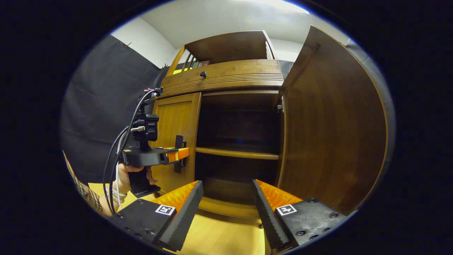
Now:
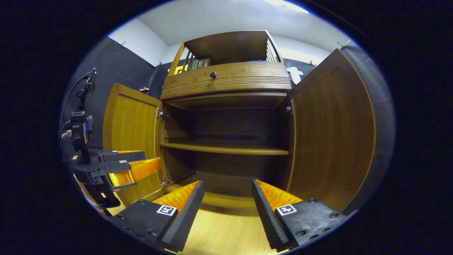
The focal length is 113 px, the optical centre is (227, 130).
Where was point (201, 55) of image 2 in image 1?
[202, 58]
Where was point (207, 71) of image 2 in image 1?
[199, 71]
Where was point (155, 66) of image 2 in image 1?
[160, 68]
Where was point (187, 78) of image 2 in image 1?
[180, 78]
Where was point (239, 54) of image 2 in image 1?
[239, 56]
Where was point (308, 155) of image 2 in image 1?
[297, 159]
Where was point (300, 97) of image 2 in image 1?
[289, 92]
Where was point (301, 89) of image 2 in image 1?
[289, 82]
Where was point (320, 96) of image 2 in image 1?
[307, 85]
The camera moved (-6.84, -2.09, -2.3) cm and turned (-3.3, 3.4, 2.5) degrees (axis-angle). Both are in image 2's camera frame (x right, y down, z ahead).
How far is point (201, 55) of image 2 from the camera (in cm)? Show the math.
Same point in image 1: (202, 58)
Lens distortion: too large to triangulate
Estimated depth ≈ 68.7 cm
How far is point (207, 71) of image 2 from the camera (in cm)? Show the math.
Same point in image 1: (199, 71)
Lens distortion: too large to triangulate
Estimated depth ≈ 40.1 cm
